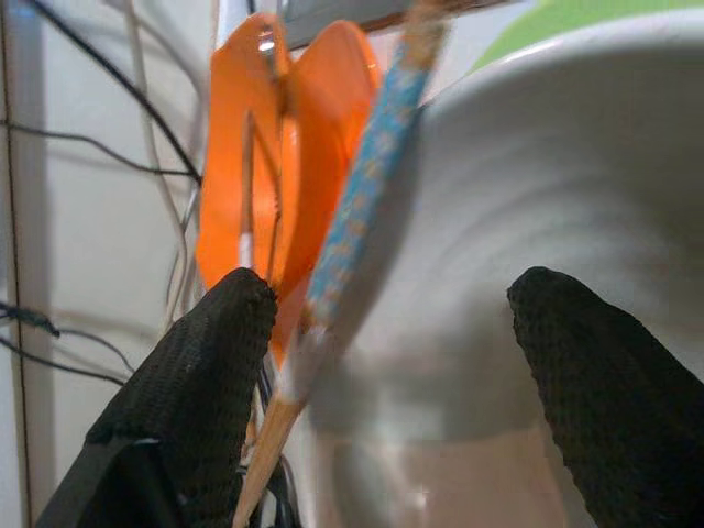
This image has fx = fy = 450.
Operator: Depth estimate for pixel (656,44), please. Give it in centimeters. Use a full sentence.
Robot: Judging by eye, pixel (656,44) is 7.2 centimeters from the camera.
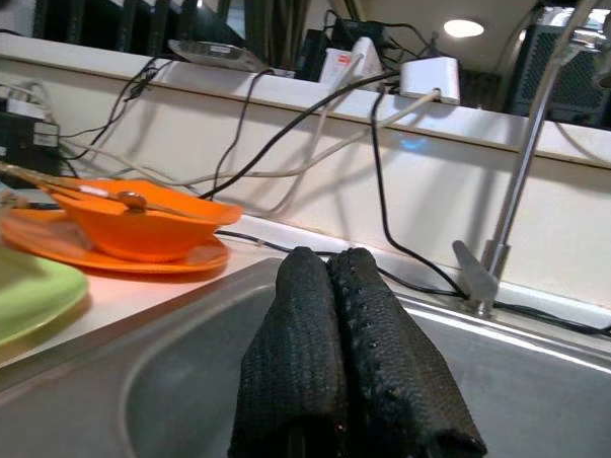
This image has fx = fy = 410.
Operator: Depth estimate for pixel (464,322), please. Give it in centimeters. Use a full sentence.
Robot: Judging by eye, pixel (464,322) is 46.6 centimeters from the camera.
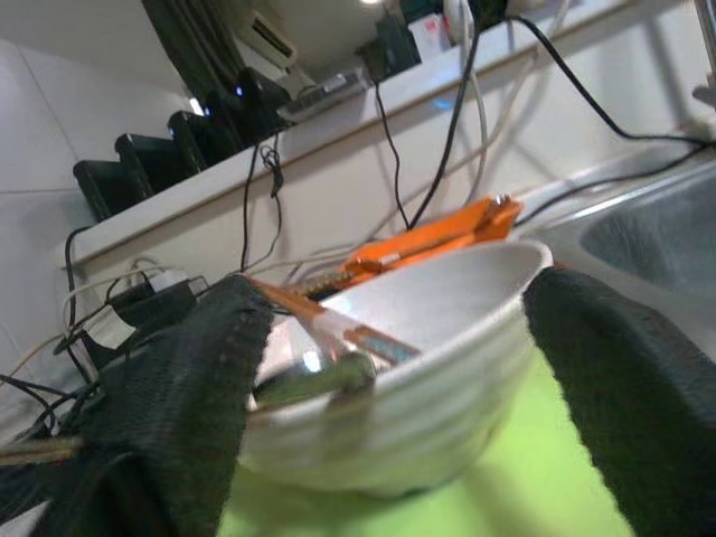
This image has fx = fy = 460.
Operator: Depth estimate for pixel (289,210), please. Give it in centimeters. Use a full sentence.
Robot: Judging by eye, pixel (289,210) is 66.6 centimeters from the camera.
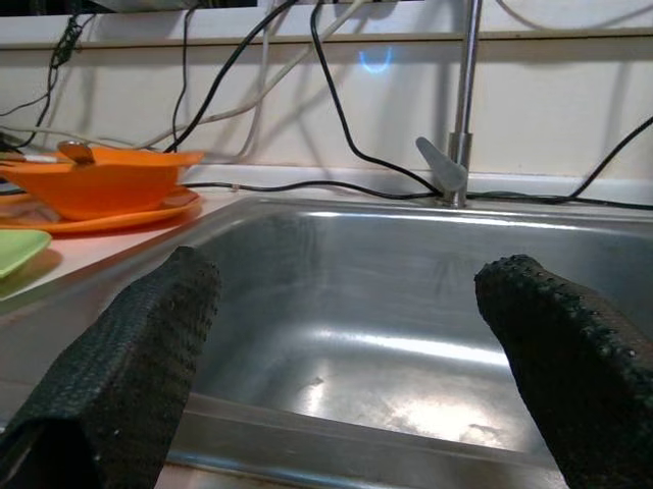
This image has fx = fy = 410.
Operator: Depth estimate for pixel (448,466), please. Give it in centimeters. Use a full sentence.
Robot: Judging by eye, pixel (448,466) is 11.9 centimeters from the camera.
